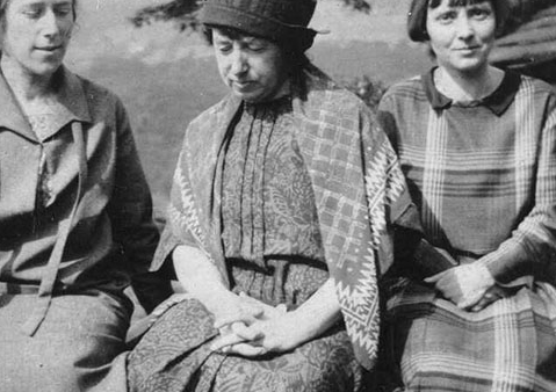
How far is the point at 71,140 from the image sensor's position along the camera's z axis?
2.97 metres

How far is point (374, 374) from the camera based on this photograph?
278cm

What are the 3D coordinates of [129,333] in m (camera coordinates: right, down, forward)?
(-0.49, 0.46, 3.09)

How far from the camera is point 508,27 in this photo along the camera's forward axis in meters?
9.02

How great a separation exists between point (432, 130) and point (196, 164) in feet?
2.56

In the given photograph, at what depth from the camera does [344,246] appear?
2694mm

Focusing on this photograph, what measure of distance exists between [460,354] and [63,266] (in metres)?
1.22

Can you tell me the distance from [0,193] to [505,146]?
1.60 m

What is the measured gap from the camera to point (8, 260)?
2.85m

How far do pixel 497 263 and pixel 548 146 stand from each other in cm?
42

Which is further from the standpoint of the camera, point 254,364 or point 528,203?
point 528,203

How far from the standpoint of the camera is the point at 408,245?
2.86 metres

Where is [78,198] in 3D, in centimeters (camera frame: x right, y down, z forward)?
(-63, 1, 291)

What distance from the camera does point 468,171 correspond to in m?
3.03

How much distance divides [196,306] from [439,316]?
2.39ft

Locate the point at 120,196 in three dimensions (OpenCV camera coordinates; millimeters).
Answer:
(-531, 2, 3119)

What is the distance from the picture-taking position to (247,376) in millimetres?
2532

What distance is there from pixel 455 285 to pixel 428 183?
1.17ft

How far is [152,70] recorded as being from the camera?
8.36m

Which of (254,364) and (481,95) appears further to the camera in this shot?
(481,95)
